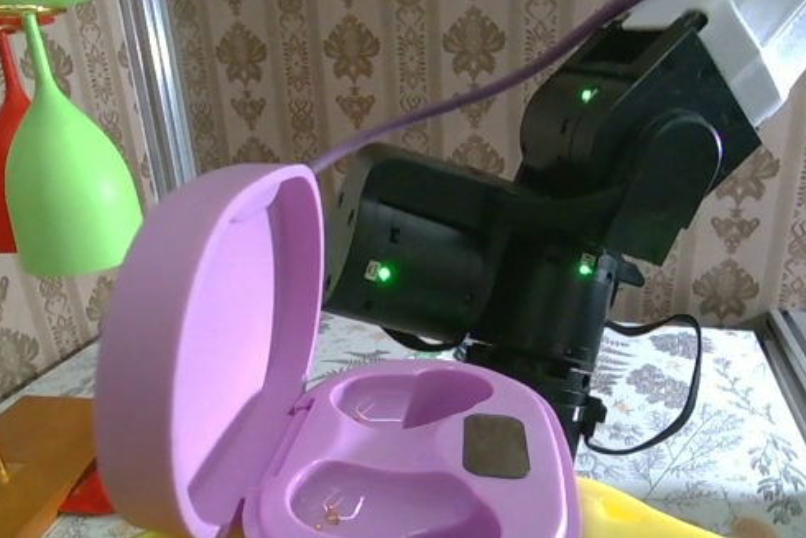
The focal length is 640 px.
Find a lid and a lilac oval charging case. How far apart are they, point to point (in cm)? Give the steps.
Lid: pixel (211, 321), depth ≈ 8.2 cm
Lilac oval charging case: pixel (402, 494), depth ≈ 7.7 cm
Offset across the image ≈ 3.2 cm
Depth offset = 8.2 − 7.7 = 0.5 cm
Total distance = √(offset across the image² + depth offset²) = √(3.2² + 0.5²) = 3.2 cm
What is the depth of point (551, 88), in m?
0.275
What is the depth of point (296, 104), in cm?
77.4
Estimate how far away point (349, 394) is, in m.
0.099
